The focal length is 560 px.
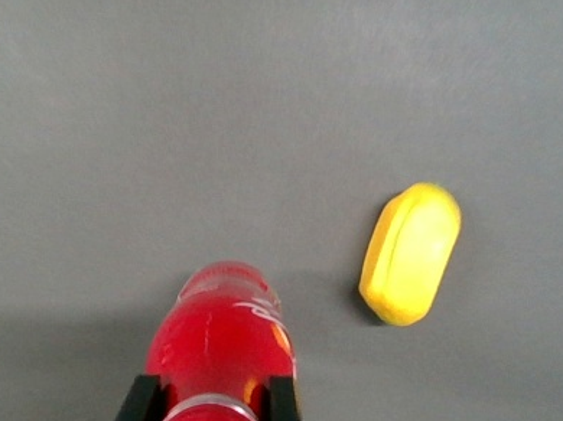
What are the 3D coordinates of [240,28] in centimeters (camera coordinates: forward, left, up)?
(34.7, 2.6, 11.4)

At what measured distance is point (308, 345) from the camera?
36.1cm

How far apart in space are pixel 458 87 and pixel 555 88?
0.06m

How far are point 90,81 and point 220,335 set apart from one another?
24.1cm

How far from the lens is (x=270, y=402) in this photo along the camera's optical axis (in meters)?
0.13

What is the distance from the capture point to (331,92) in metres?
0.35

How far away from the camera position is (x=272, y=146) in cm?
35.2

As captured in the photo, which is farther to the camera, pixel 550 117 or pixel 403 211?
pixel 550 117

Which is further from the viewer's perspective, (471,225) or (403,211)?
(471,225)

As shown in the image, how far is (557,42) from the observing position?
0.35 metres

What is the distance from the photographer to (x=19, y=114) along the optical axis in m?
0.34

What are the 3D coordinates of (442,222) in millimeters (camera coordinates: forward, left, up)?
(317, -89, -7)

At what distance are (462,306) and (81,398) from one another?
0.839 ft

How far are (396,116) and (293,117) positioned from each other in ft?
0.21

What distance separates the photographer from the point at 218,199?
353 millimetres

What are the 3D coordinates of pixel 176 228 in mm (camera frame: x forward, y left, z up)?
(353, 67, -12)

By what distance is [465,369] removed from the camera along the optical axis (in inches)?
14.38

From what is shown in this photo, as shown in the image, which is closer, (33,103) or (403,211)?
(403,211)

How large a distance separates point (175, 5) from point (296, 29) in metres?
0.08

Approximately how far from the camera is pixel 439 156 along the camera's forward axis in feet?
1.17

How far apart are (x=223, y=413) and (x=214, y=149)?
0.24 metres
